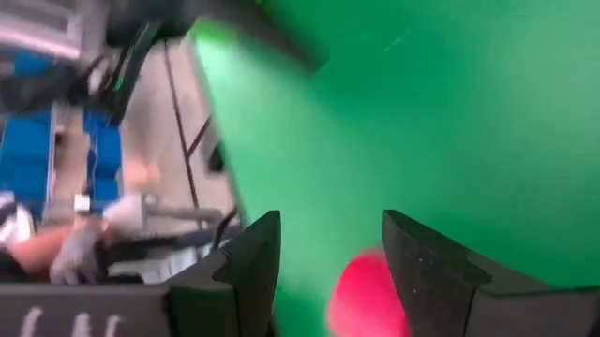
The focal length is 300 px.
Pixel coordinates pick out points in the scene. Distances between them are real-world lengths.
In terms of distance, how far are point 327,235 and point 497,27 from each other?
0.124 m

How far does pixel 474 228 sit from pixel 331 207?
7.5 cm

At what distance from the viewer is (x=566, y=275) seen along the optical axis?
0.095 m

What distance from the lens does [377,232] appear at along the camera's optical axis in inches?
5.82

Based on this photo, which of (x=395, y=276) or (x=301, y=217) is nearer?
(x=395, y=276)

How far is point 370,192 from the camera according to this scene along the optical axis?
152mm

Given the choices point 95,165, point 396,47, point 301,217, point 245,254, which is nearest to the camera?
point 245,254

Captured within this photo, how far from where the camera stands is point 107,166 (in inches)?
88.58

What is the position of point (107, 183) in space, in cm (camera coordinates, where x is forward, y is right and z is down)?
(228.7, -147.6, 9.4)

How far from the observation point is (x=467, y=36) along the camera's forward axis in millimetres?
121

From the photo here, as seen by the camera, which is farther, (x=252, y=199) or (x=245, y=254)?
(x=252, y=199)

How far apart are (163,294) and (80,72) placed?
539 millimetres

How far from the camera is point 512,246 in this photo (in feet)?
0.348

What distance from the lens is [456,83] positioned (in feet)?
0.405

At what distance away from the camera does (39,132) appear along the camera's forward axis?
6.845ft

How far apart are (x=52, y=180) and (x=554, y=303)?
2657 mm

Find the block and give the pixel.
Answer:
[368, 298]

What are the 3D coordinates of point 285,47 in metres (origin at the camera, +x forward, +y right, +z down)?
(0.134, -0.007, -0.055)
